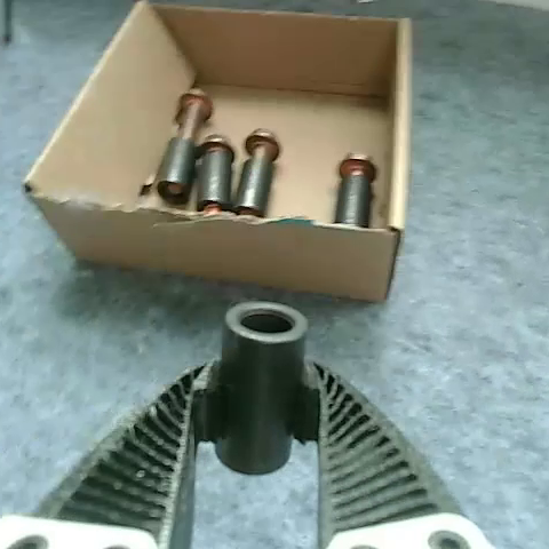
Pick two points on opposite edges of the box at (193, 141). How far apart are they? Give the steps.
Real span ≈ 15.3 cm
Opposite edges: (57, 128), (409, 162)
Apparent span = √((409 − 57)² + (162 − 128)²) = 354 px
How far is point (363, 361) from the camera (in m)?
0.214
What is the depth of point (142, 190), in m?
0.269
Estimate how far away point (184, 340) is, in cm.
22.3
